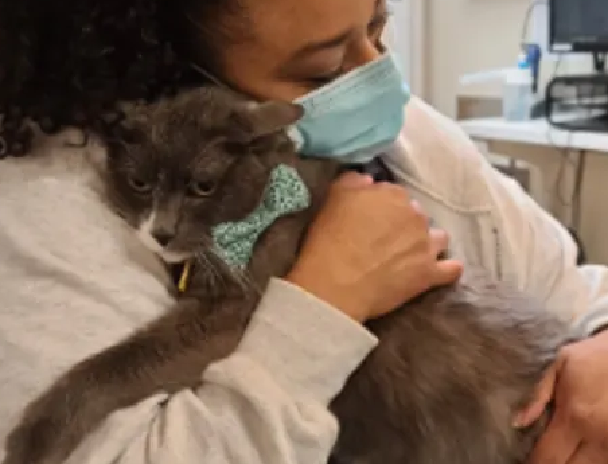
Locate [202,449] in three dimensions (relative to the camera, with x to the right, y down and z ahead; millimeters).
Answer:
(-87, 187, 787)

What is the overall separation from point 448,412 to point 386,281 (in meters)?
0.19

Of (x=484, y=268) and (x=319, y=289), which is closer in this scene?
(x=319, y=289)

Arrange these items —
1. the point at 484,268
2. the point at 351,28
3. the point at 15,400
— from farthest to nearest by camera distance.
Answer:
1. the point at 484,268
2. the point at 351,28
3. the point at 15,400

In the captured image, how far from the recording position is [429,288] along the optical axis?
3.43 feet

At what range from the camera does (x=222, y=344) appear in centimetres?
98

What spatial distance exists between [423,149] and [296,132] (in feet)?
0.83

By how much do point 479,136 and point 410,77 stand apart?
2.23ft

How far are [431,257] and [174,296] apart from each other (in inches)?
11.3

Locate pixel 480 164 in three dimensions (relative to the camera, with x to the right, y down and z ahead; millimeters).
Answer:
(246, -94, 1267)

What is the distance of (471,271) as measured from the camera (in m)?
1.15

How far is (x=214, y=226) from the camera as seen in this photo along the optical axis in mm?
1044

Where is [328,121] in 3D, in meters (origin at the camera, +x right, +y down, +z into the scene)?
(0.03, -0.13, 1.04)

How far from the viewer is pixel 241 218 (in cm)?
105

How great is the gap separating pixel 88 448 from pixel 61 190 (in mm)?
263

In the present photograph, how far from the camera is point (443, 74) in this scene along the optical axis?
368 centimetres

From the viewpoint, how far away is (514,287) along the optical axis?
1201 mm

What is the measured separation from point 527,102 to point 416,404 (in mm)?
2218

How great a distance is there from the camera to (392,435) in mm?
1042

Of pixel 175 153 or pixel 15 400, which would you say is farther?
pixel 175 153

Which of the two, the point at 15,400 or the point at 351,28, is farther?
the point at 351,28

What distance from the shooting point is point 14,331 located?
2.67 ft

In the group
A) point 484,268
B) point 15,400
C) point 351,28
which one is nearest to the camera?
point 15,400
